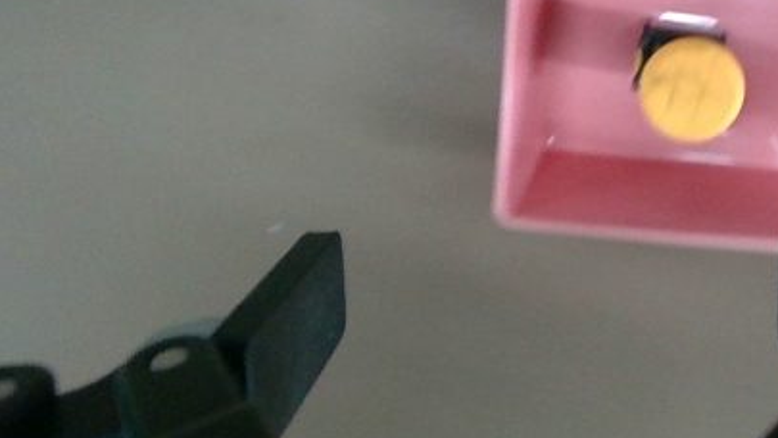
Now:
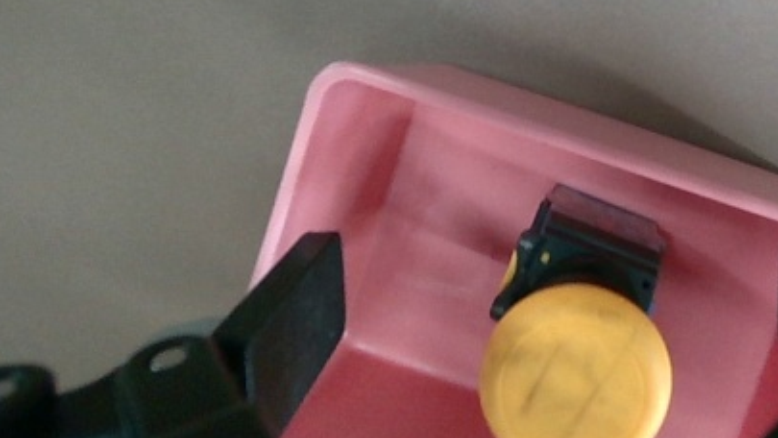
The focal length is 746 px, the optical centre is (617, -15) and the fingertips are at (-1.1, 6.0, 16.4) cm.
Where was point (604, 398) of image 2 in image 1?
[709, 92]
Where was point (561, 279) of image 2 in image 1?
[671, 39]
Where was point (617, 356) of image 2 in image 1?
[710, 67]
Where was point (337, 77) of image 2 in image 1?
out of view
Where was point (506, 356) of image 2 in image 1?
[652, 82]
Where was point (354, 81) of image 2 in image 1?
out of view
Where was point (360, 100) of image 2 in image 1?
out of view
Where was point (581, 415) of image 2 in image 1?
[698, 104]
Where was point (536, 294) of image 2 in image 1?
[660, 49]
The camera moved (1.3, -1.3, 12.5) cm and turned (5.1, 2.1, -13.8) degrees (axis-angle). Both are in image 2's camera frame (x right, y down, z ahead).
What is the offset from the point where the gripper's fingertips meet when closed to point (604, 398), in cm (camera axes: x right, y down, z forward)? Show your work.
Same point in image 1: (709, 92)
Lens distortion: small
Without the rotation = (709, 92) rotated by (-5.1, -2.1, 13.8) degrees = (646, 176)
Disparity in y = 176 - 398 = -222 px
Pixels from centre = 176 - (-15) = 191 px
Depth = (focal length * move down - pixels from centre * move ahead) / disparity = (746 * (-1.3) - 191 * 12.5) / (-222) = (-969.8 - 2387.5) / (-222) = -3357.3 / (-222) = 15.1 cm
Right of the camera = (x - centre x) * depth / focal length = (604 - 617) * 15.1 / 746 = -0.3 cm
Down from the camera = (y - centre y) * depth / focal length = (398 - (-15)) * 15.1 / 746 = 8.4 cm
From the fingertips = (right, down, depth) - fingertips = (-0.3, 8.4, 15.1) - (-1.1, 6.0, 16.4) = (0.8, 2.4, -1.3) cm
Would the fingertips close on that exact spot? no
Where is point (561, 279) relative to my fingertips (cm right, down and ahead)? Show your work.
Same point in image 1: (671, 39)
Lens distortion: small
Without the rotation = (671, 39) rotated by (-5.1, -2.1, 13.8) degrees = (622, 114)
Disparity in y = 114 - 279 = -165 px
Pixels from centre = 114 - (-15) = 129 px
Depth = (focal length * move down - pixels from centre * move ahead) / disparity = (746 * (-1.3) - 129 * 12.5) / (-165) = (-969.8 - 1612.5) / (-165) = -2582.3 / (-165) = 15.7 cm
Right of the camera = (x - centre x) * depth / focal length = (561 - 617) * 15.7 / 746 = -1.2 cm
Down from the camera = (y - centre y) * depth / focal length = (279 - (-15)) * 15.7 / 746 = 6.2 cm
From the fingertips = (right, down, depth) - fingertips = (-1.2, 6.2, 15.7) - (-1.1, 6.0, 16.4) = (-0.1, 0.2, -0.7) cm
Would the fingertips close on that exact spot? yes
